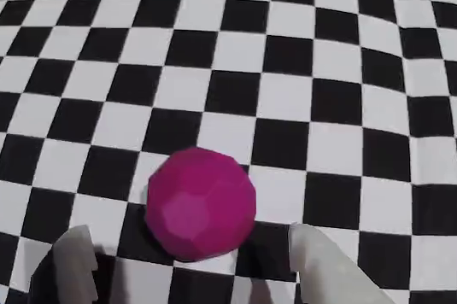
> Planning a pinch grasp: is the pink ball narrower than the 74 millimetres finger gap?
Yes
> Could you estimate how far the pink ball is from the camera? Give it in mm. Digits only.
126
